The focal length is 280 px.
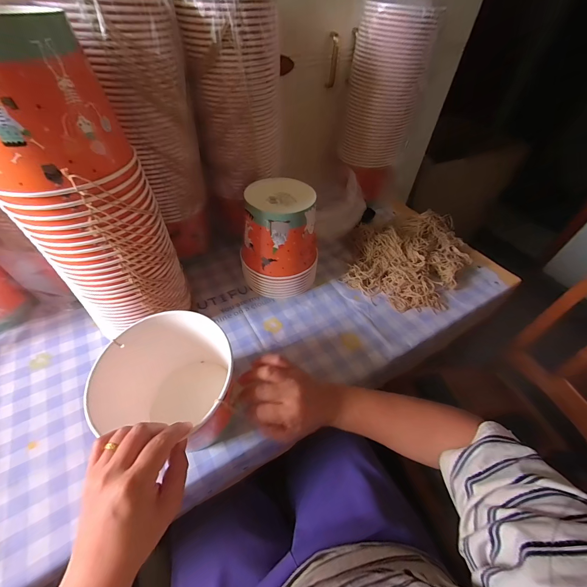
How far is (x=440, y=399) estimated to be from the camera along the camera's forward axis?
827 millimetres

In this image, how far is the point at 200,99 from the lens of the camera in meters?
0.47

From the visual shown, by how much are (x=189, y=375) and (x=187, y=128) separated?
0.41m

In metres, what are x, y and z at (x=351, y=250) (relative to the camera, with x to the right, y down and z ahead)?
(0.145, -0.108, 0.698)

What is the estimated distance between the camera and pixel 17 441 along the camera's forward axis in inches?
15.75

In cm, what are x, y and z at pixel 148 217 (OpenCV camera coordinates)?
(-20.4, -10.7, 39.5)

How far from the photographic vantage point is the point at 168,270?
46.6cm

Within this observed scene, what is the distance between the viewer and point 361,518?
1.460 feet

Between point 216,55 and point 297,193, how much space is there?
23.5cm

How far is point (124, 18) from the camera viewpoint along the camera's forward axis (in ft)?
1.13

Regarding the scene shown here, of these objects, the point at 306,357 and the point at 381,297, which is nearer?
the point at 306,357

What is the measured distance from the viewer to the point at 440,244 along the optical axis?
693 mm

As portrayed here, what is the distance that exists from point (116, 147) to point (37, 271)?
305 millimetres

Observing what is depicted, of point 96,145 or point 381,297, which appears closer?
point 96,145

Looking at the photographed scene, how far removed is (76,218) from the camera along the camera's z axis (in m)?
0.33

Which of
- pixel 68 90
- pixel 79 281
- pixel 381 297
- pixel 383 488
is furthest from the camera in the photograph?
pixel 381 297

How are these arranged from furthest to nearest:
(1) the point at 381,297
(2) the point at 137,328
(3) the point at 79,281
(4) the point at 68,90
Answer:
(1) the point at 381,297 → (3) the point at 79,281 → (2) the point at 137,328 → (4) the point at 68,90

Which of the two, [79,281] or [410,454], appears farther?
[79,281]

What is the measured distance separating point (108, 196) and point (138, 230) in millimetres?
59

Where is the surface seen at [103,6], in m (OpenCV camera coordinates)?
(-0.223, -0.338, 0.331)

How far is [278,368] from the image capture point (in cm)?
35.1

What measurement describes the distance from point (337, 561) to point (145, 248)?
1.664 ft

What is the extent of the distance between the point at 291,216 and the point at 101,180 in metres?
0.27
